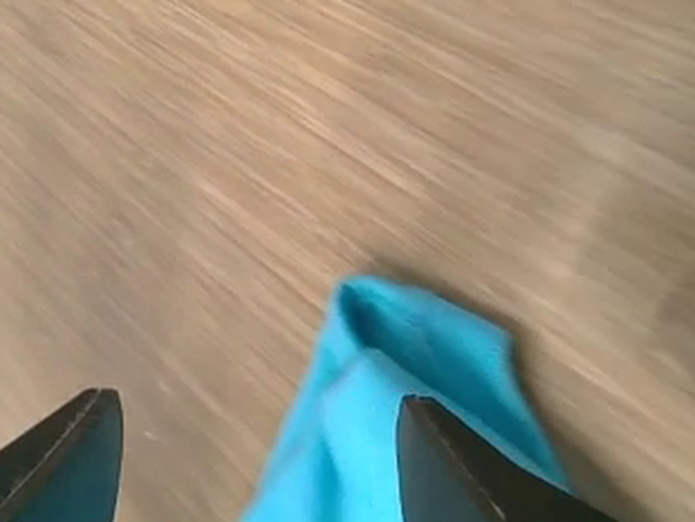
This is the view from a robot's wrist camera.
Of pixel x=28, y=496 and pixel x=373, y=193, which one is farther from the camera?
The farther one is pixel x=373, y=193.
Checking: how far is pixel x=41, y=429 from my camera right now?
Maybe 115 millimeters.
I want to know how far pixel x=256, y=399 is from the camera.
Roughly 254 millimeters.
